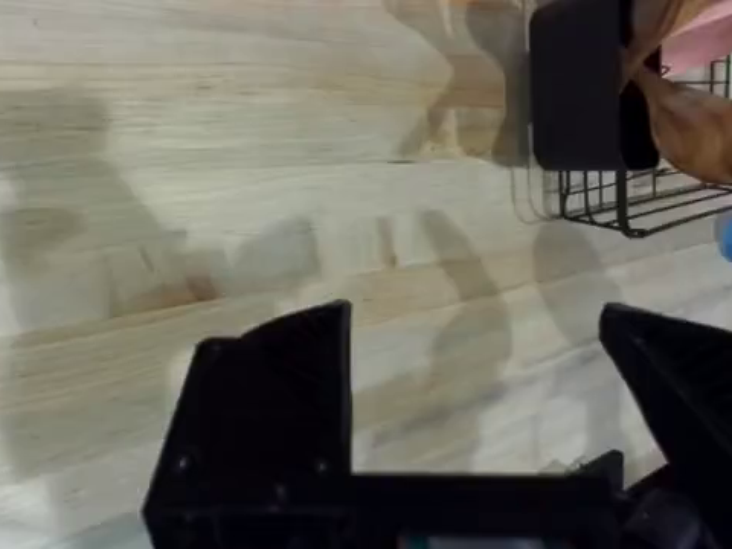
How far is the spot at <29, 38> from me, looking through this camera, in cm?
31.8
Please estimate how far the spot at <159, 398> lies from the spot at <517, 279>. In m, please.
0.374
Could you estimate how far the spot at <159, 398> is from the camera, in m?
0.381
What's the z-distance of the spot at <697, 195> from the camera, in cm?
78.4
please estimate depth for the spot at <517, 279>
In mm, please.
586
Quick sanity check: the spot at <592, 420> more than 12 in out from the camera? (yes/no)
Yes.
